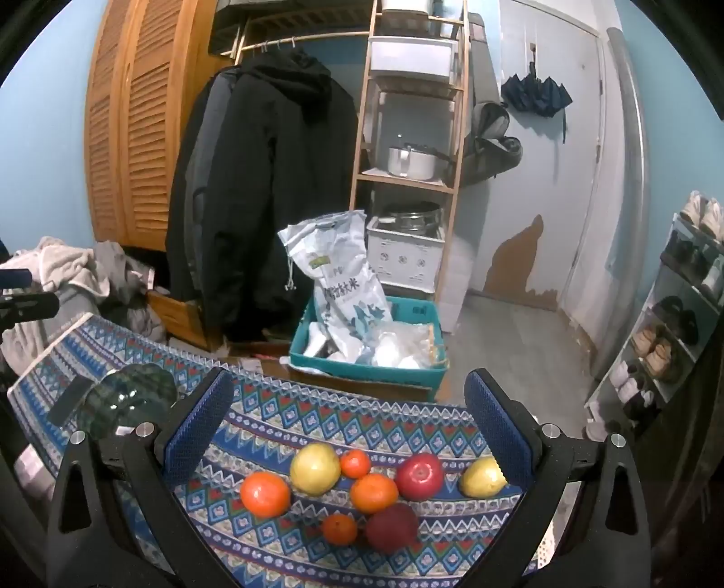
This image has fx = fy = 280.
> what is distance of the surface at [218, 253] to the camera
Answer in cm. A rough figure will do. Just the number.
62
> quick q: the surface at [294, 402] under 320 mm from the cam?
No.
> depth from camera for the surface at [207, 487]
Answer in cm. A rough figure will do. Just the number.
29
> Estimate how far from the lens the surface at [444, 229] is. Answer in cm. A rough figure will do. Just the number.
82
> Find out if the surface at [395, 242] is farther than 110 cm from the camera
No.
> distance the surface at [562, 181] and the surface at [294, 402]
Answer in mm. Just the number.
1700
